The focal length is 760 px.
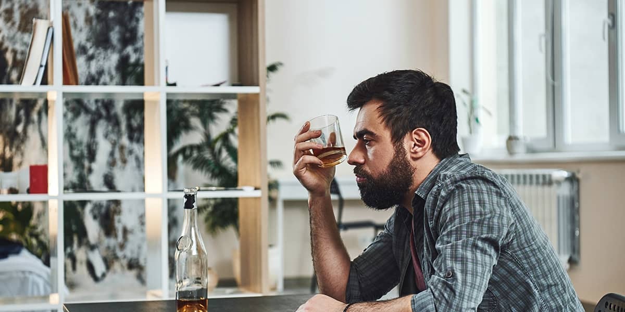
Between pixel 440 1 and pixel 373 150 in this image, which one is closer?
pixel 373 150

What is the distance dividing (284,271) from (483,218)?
4.31 m

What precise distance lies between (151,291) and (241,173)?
25.0 inches

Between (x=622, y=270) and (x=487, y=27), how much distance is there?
80.1 inches

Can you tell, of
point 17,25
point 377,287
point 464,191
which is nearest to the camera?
point 464,191

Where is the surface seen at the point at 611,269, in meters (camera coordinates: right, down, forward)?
(1.59, 0.61, 4.04)

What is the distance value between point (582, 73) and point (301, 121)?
6.58 ft

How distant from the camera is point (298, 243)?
5.52 metres

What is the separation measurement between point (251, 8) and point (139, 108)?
172 cm

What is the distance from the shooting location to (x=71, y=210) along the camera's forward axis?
14.3 feet

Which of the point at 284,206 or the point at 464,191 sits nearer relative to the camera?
the point at 464,191

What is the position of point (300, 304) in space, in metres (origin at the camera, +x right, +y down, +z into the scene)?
(-0.02, 0.31, 1.55)

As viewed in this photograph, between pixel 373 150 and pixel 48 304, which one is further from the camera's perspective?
pixel 48 304

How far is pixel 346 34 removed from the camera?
559 centimetres

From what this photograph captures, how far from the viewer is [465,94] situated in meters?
5.30

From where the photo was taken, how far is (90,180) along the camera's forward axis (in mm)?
4426

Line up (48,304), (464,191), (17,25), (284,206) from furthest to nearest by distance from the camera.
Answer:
(284,206) → (17,25) → (48,304) → (464,191)

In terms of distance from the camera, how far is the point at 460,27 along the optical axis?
5414mm

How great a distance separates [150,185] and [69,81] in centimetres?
53

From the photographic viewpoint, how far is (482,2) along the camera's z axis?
534 centimetres

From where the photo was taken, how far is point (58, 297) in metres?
2.92

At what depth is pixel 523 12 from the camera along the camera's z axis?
488 cm

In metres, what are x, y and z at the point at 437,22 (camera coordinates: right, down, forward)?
(0.93, -0.99, 5.65)
